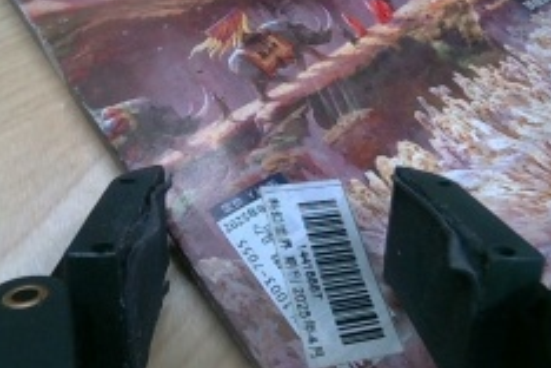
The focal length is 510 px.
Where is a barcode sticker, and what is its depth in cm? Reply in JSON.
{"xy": [344, 326], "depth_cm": 8.8}
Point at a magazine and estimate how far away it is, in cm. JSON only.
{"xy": [295, 41], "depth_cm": 13.0}
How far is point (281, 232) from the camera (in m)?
0.093
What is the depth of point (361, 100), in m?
0.119
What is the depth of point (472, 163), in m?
0.112
